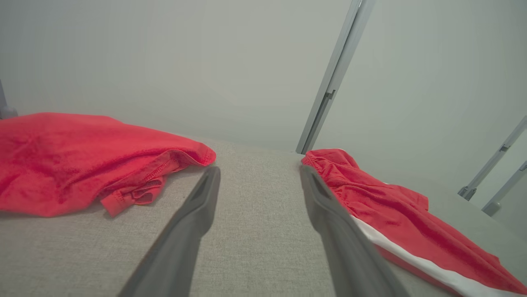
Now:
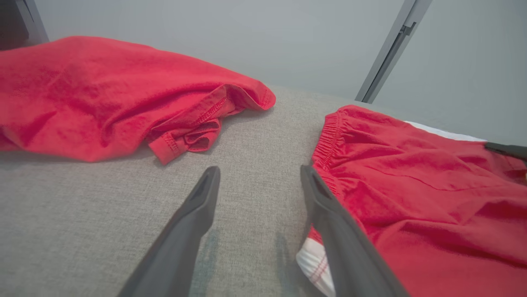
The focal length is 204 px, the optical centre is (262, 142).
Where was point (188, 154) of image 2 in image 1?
[134, 207]
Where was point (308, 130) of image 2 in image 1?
[241, 181]
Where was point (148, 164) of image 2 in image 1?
[98, 217]
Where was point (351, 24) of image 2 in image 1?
[286, 90]
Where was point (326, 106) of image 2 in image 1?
[261, 159]
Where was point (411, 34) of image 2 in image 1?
[333, 98]
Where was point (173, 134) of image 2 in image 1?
[121, 192]
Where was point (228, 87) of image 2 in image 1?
[171, 152]
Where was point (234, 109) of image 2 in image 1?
[178, 166]
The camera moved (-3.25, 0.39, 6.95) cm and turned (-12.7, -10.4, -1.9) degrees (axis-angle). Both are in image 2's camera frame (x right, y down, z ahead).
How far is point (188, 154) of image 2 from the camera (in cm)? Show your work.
In image 1: (134, 207)
Lens distortion: small
With the camera's turn undone = (134, 207) rotated by (12.7, 10.4, 1.9) degrees = (184, 153)
Parallax in x = 184 - 188 = -4 px, too small to triangulate
Depth: about 18.6 cm
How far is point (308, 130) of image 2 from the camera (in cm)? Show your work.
In image 1: (241, 181)
Lens distortion: small
With the camera's turn undone = (241, 181) rotated by (12.7, 10.4, 1.9) degrees = (278, 135)
Parallax in x = 278 - 308 = -30 px
Pixels from centre = 278 - 262 = 16 px
Depth = (focal length * move right - pixels from centre * move ahead) / parallax = (204 * (-3.25) - 16 * 6.95) / (-30) = (-663 - 111.2) / (-30) = -774.2 / (-30) = 25.8 cm
